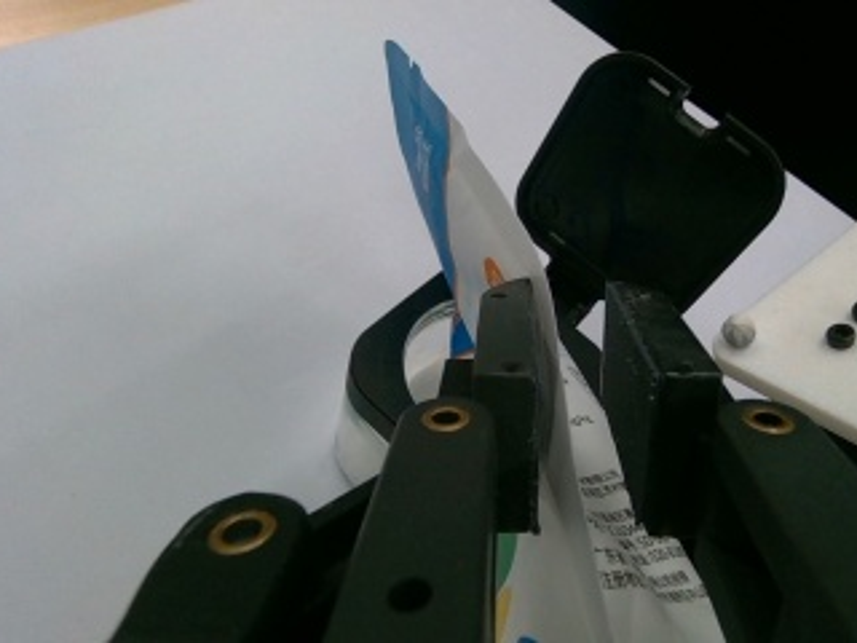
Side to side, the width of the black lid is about 72 mm.
